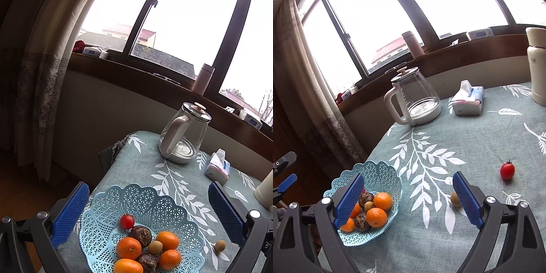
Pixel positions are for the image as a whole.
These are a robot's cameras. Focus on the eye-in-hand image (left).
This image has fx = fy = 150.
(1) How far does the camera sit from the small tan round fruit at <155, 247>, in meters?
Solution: Its depth is about 0.193m.
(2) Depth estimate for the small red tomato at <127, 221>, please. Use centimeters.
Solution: The camera is 22.8cm from the small red tomato at <127, 221>.
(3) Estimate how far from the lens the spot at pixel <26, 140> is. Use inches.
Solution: Close to 34.0in.
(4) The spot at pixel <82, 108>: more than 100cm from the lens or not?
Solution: no
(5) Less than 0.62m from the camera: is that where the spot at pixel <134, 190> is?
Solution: yes
